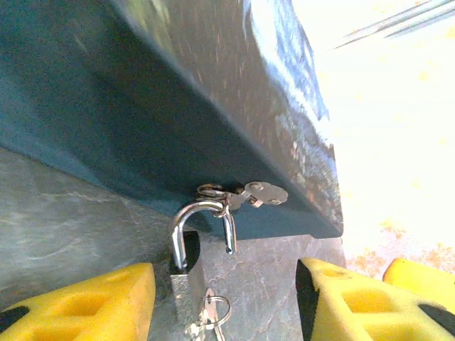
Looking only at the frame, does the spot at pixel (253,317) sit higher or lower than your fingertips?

lower

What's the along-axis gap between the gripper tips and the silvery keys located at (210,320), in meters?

0.034 meters

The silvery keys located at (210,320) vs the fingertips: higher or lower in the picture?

lower

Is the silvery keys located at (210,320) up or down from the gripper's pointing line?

down

